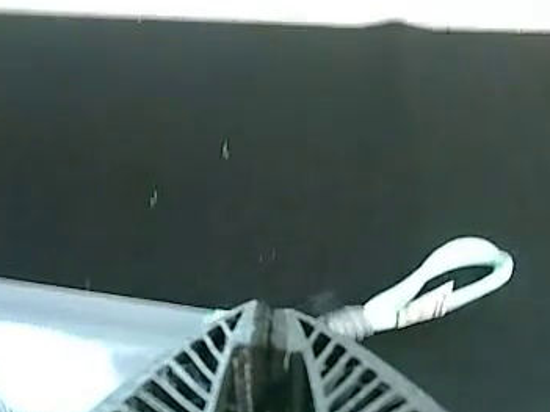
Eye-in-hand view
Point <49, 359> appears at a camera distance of 36.8 centimeters.
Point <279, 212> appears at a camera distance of 43.8 centimeters.
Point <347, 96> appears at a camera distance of 51.7 centimeters.
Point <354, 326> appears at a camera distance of 37.5 centimeters.
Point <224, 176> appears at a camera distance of 46.1 centimeters.
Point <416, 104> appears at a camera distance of 50.8 centimeters.
